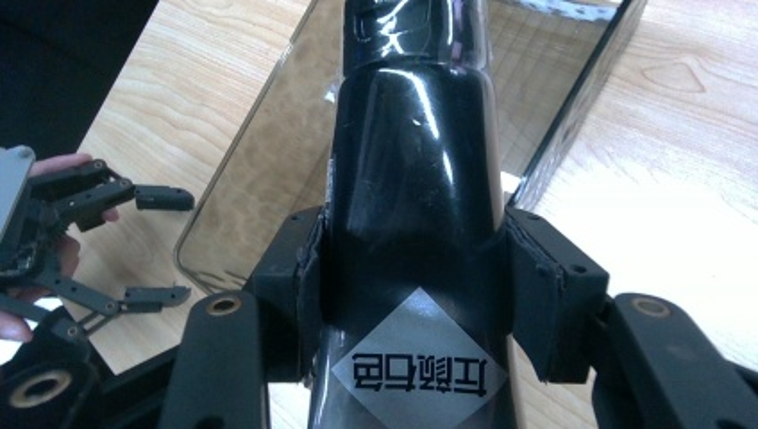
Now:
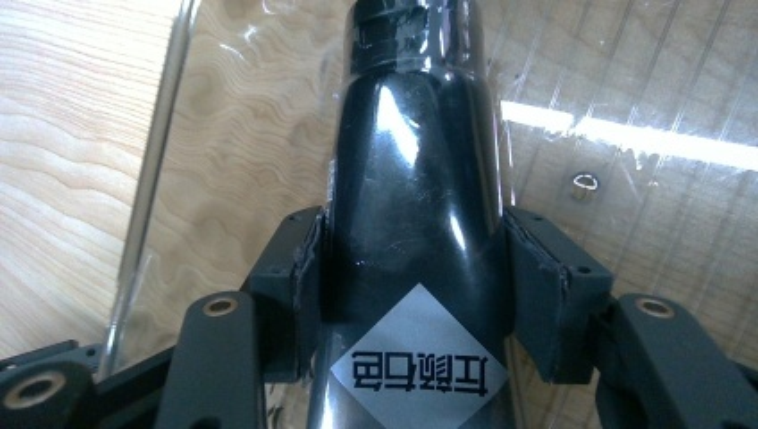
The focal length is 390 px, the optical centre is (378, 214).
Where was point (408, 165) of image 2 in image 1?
moved
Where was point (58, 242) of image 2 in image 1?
[158, 158]
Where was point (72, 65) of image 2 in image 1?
[198, 63]
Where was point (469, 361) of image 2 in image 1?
moved
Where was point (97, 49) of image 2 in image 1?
[215, 58]
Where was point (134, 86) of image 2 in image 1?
[231, 81]
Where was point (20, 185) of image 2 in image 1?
[144, 123]
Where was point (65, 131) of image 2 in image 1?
[182, 97]
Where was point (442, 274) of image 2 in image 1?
moved
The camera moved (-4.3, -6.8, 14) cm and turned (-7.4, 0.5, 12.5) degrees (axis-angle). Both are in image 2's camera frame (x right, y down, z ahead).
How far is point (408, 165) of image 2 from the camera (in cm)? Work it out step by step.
In image 1: it moved, so can't triangulate
Depth ≈ 8.3 cm
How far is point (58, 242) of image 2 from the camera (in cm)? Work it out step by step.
In image 1: (158, 158)
Lens distortion: small
Without the rotation = (158, 158) rotated by (7.4, -0.5, -12.5) degrees = (137, 157)
Disparity in y = 157 - 242 = -85 px
Pixels from centre = 157 - 214 = -57 px
Depth = (focal length × move down - pixels from centre × move ahead) / disparity = (390 × (-6.8) - (-57) × 14) / (-85) = (-2652 - (-798)) / (-85) = -1854 / (-85) = 21.8 cm
